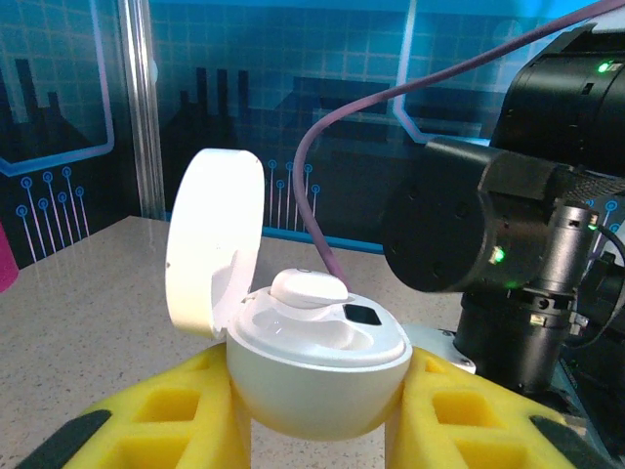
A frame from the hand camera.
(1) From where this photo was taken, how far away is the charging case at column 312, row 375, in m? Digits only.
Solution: 0.06
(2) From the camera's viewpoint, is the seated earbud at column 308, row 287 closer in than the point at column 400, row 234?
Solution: Yes.
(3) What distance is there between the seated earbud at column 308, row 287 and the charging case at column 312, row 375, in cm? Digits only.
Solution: 3
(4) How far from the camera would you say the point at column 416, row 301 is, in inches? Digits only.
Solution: 22
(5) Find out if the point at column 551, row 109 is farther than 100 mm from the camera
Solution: Yes.
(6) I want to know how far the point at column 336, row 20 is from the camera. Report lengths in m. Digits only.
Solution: 0.64
